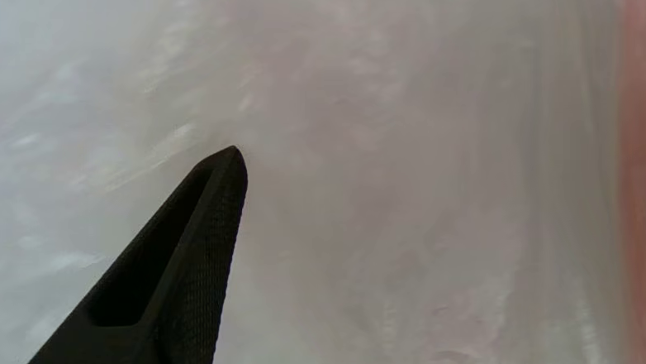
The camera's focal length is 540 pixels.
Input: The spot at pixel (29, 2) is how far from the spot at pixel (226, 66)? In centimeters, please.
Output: 7.9 cm
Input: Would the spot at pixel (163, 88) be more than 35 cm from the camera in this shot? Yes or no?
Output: no
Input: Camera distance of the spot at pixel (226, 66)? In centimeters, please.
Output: 20.0 cm
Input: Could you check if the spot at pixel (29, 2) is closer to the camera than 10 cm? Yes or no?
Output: no
